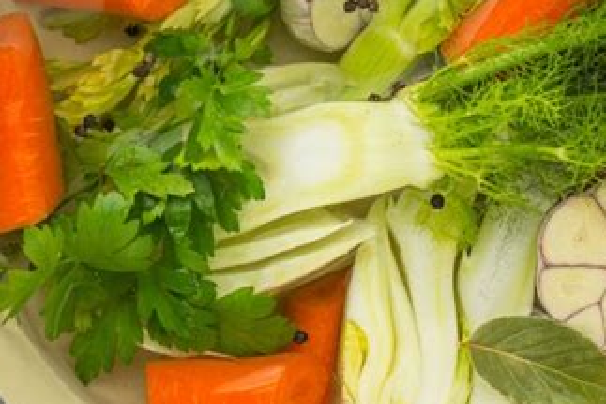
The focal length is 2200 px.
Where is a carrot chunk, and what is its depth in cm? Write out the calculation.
Location: (14, 126)
Edge pixels: (6, 15), (19, 226)
Size in pixels = sqrt((19 - 6)^2 + (226 - 15)^2) = 211 px
Physical size ≈ 6.2 cm
Depth = focal length * physical size / size in pixels = 2200 * 6.2 / 211 = 64.6 cm
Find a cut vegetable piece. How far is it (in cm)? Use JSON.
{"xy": [430, 354], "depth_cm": 66.4}
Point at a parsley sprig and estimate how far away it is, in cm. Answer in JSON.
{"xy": [156, 200], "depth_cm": 62.4}
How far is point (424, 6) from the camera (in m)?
0.66
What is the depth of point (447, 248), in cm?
66.6
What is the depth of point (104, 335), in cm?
63.7
